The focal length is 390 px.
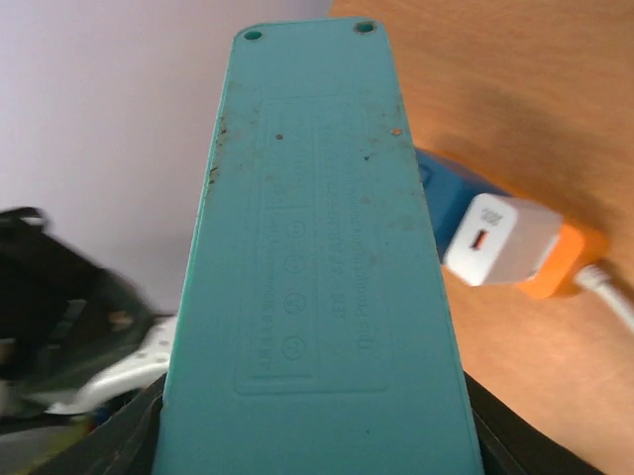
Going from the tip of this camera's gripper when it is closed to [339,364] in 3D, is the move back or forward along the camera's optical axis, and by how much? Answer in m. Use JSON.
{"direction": "back", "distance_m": 0.030}

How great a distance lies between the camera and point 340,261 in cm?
7.5

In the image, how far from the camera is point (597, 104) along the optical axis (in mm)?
243

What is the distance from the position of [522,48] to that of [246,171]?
0.955 ft

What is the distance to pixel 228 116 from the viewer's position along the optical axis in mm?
99

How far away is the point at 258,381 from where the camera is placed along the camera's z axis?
65mm

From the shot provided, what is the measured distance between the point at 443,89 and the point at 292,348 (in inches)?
13.47

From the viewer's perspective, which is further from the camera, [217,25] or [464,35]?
[217,25]

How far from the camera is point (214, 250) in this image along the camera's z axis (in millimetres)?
77

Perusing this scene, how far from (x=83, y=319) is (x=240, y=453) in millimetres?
165

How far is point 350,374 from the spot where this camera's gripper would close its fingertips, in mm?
32

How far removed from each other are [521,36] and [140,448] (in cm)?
34.5

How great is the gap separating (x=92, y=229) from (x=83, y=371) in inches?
20.58

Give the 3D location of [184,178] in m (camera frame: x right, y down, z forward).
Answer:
(-0.214, -0.093, 0.644)

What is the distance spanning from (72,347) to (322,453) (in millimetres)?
167

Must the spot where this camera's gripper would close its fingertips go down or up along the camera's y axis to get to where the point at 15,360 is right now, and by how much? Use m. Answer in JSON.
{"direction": "down", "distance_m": 0.027}

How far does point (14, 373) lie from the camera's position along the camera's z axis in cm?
18.4

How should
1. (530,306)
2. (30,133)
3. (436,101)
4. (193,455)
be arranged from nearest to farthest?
(193,455), (530,306), (436,101), (30,133)

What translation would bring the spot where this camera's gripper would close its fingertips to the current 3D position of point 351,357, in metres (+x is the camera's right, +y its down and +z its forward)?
(0.006, -0.013, -0.029)

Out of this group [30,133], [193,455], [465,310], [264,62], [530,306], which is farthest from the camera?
[30,133]

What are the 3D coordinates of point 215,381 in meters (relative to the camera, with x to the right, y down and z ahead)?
(-0.017, 0.025, 0.065)

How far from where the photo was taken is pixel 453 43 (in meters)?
0.343

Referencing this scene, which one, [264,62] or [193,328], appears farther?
[264,62]

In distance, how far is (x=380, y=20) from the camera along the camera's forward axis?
430mm

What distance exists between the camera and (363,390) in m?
0.064

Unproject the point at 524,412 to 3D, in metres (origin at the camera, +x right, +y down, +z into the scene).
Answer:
(0.038, 0.032, 0.070)

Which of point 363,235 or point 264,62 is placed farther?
point 264,62
